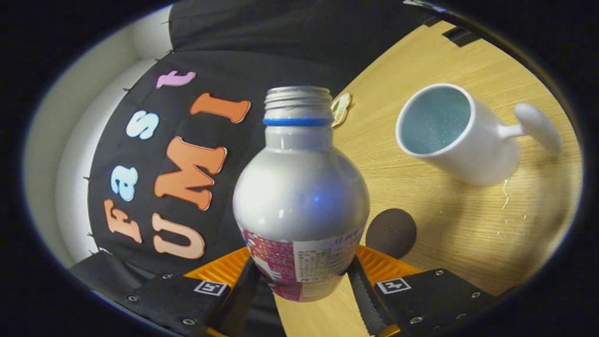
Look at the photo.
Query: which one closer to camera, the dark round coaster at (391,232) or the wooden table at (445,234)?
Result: wooden table
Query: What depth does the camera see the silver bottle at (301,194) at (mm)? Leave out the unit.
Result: 73
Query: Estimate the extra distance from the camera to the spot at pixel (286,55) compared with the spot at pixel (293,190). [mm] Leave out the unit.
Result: 538
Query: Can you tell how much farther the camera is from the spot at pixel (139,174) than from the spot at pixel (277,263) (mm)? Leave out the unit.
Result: 500
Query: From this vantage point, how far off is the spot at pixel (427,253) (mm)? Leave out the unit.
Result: 121
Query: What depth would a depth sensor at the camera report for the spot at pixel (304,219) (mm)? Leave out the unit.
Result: 72
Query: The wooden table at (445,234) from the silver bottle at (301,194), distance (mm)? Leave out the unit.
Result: 132
